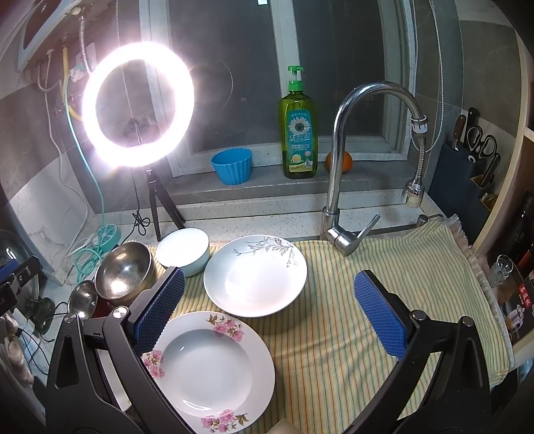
true width of the blue cup @ (232, 165) (millimetres) ... 99
farthest of the blue cup @ (232, 165) and the yellow striped cloth @ (350, 334) ... blue cup
closer one (the green soap bottle @ (297, 134), the faucet @ (337, 187)) ... faucet
